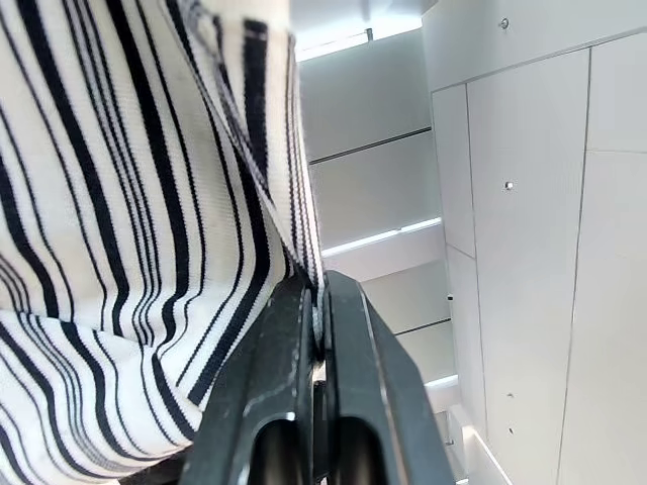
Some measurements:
Depth reading at the point at (260, 261) (cm)? -> 10.2 centimetres
Depth reading at the point at (237, 15) (cm)? -> 6.9 centimetres
Depth reading at the point at (114, 386) (cm)? -> 10.3 centimetres
